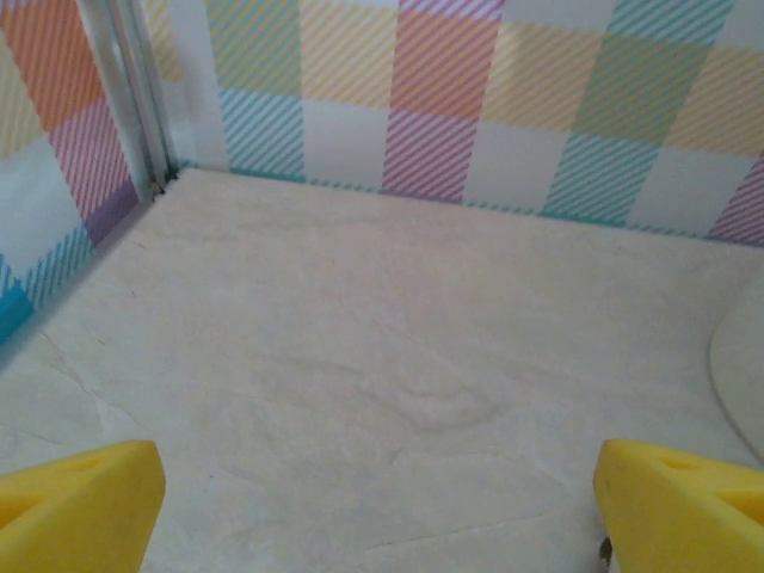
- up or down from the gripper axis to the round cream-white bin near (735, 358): down
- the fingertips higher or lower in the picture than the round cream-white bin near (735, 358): lower
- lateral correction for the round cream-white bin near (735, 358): right
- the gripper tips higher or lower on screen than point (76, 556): higher
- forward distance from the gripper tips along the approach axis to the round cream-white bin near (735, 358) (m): 0.188
